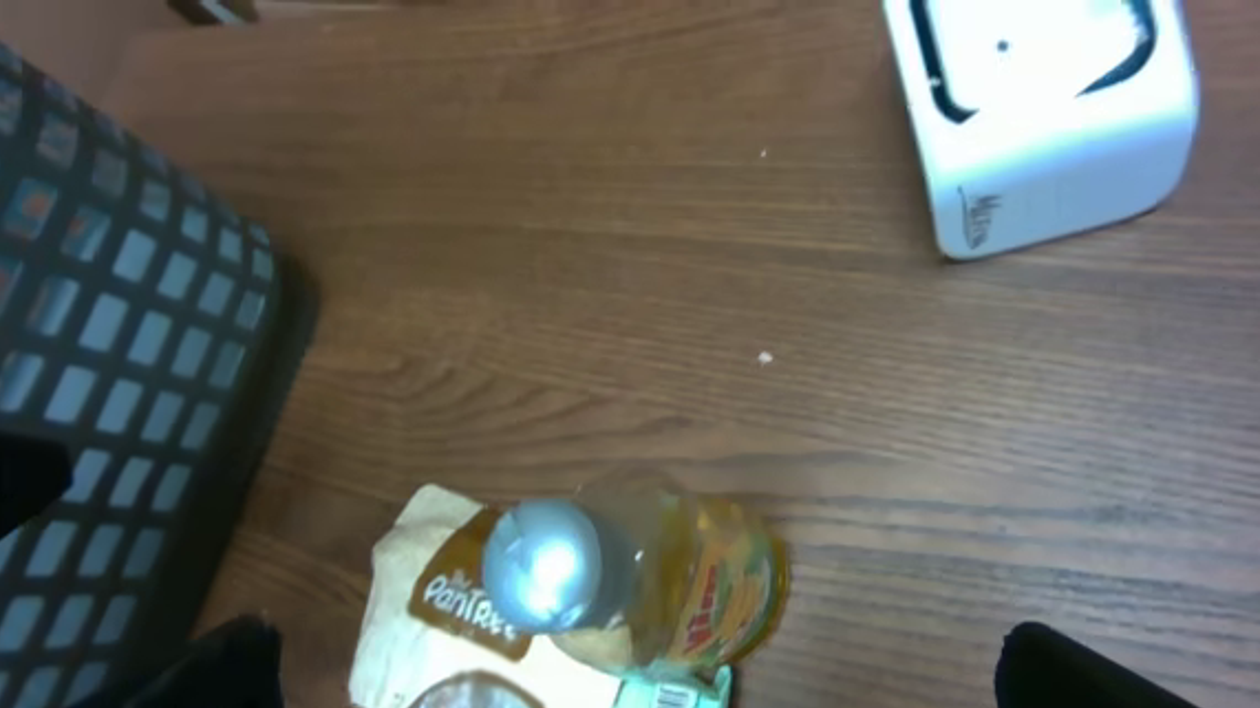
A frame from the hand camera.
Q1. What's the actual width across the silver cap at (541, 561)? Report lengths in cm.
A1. Approximately 2.8 centimetres

